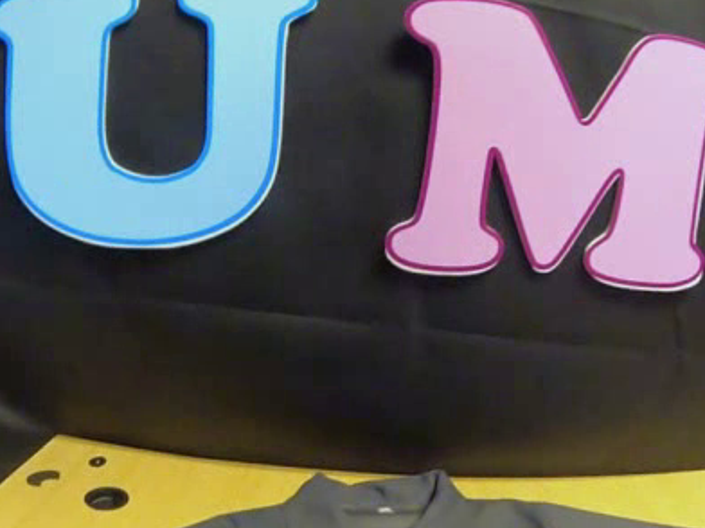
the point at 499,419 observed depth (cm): 63.8
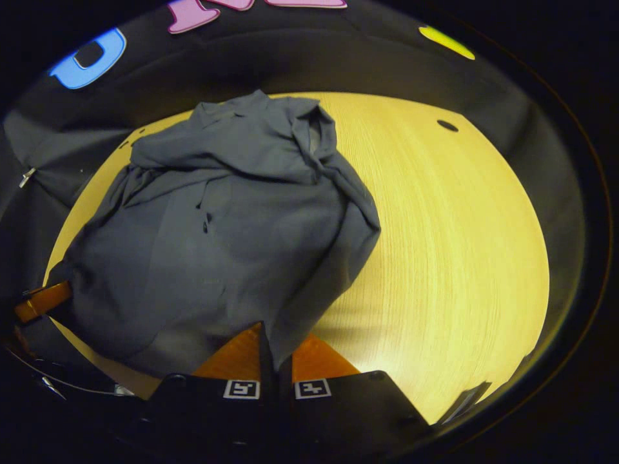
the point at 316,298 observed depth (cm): 17.6
